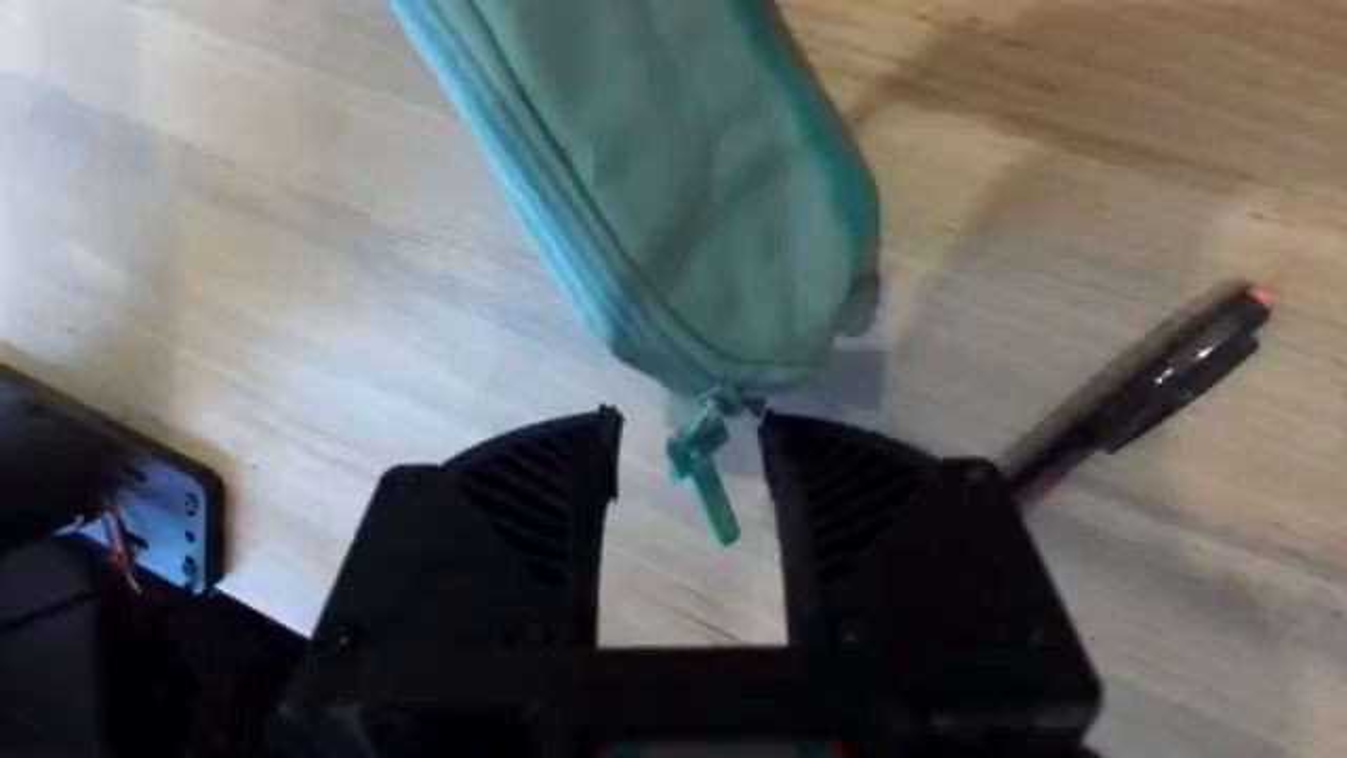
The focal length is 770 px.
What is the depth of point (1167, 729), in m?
0.248
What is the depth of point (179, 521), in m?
0.374
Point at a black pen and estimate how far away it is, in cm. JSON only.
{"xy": [1148, 390], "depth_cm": 21.3}
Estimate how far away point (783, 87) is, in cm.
20.5
